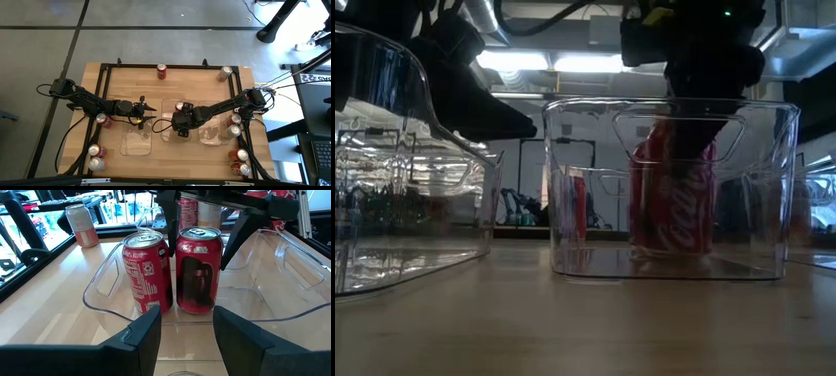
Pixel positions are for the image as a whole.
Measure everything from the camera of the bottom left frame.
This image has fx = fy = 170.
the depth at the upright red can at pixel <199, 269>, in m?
About 0.215 metres.

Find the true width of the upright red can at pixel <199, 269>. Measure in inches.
2.3 inches, roughly.

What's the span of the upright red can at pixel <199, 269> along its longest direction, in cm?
12.2 centimetres, roughly.

